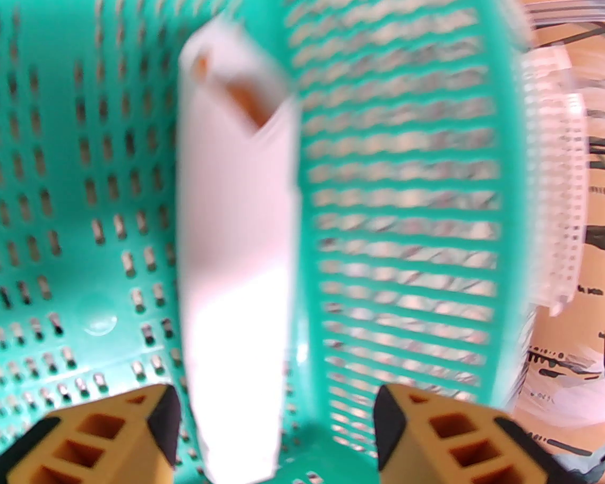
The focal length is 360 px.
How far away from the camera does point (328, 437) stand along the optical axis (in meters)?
0.20

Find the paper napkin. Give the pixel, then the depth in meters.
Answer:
(235, 262), 0.121 meters

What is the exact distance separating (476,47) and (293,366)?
172mm

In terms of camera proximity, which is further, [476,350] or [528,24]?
[528,24]

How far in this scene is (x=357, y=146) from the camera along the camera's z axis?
5.49 inches

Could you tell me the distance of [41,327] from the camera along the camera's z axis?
10.7 centimetres

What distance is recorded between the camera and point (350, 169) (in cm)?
14.5

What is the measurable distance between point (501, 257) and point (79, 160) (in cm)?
15.7

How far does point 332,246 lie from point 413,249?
41mm

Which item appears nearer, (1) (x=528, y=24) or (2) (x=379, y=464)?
(2) (x=379, y=464)

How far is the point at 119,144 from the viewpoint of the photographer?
117 millimetres

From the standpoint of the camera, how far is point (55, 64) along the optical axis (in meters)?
0.09

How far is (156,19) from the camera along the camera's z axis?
0.378ft

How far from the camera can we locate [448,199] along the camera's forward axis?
120mm

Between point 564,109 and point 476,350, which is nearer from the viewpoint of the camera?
point 476,350

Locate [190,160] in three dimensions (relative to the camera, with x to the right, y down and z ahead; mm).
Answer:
(-37, -27, 113)

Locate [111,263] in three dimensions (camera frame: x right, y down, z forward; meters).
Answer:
(-0.073, 0.009, 0.123)

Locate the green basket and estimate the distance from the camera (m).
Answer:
(405,178), 0.130 m

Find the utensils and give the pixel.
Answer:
(245,98)

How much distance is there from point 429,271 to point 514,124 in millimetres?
65
